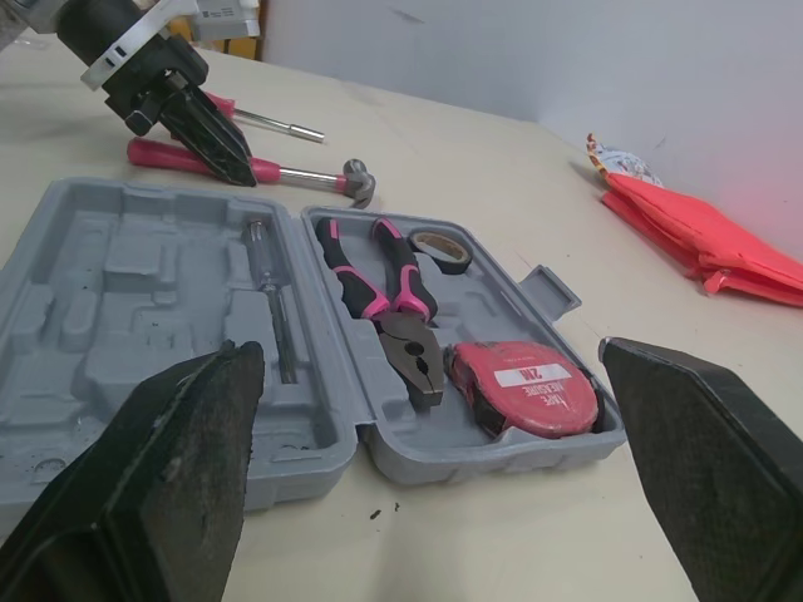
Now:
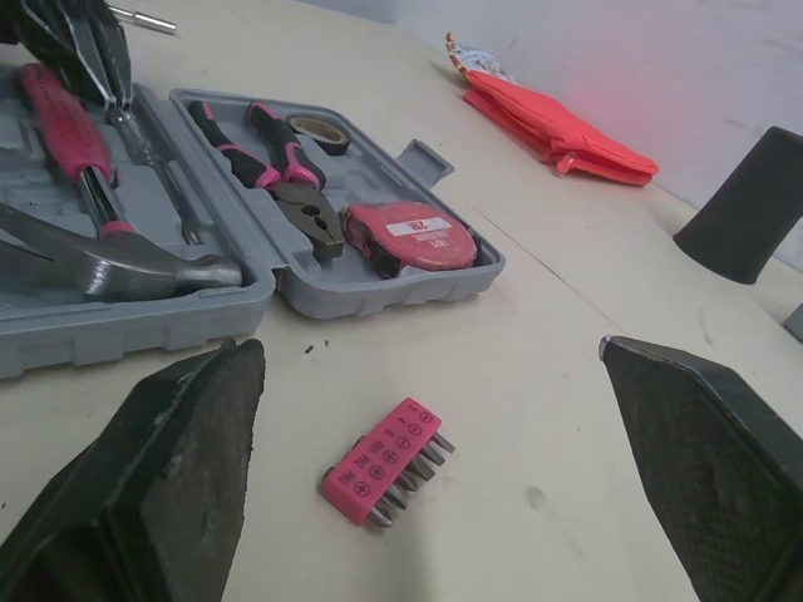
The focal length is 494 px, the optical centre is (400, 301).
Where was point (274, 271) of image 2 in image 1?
[358, 428]
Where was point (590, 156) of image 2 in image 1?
[747, 273]
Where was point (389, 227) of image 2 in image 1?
[497, 375]
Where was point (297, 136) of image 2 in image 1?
[417, 255]
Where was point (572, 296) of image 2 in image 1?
hidden
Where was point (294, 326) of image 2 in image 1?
[374, 484]
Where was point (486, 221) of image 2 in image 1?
hidden
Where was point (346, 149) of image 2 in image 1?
[467, 268]
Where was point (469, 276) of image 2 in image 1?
[585, 447]
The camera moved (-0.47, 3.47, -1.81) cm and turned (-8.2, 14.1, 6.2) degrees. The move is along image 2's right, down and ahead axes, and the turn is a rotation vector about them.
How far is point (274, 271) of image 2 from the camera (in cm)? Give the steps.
In image 1: (358, 428)
Lens distortion: small
Without the rotation = (358, 428) rotated by (8.2, -14.1, -6.2) degrees = (244, 370)
Disparity in y = 370 - 271 = 99 px
Pixels from centre = 370 - 301 = 69 px
Depth = (focal length * move down - pixels from centre * move ahead) / disparity = (494 * 3.47 - 69 * (-1.81)) / 99 = (1714.18 - (-124.89)) / 99 = 1839.07 / 99 = 18.6 cm
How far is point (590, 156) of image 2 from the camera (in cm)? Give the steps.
In image 1: (747, 273)
Lens distortion: too large to triangulate
Estimated depth ≈ 54.0 cm
